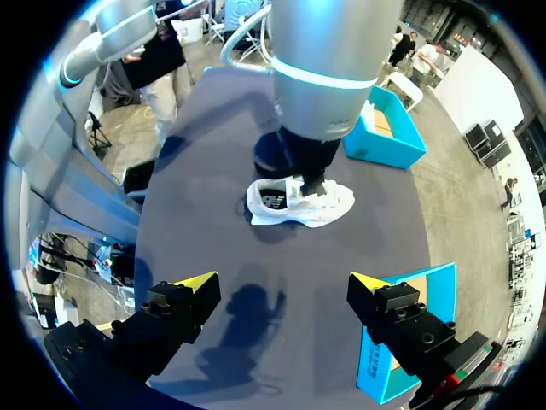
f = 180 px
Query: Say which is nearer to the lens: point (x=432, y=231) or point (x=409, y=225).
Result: point (x=409, y=225)
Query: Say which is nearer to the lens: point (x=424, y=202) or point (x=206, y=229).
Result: point (x=206, y=229)
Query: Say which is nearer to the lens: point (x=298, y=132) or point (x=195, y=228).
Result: point (x=298, y=132)
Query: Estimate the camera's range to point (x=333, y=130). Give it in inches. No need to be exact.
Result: 6
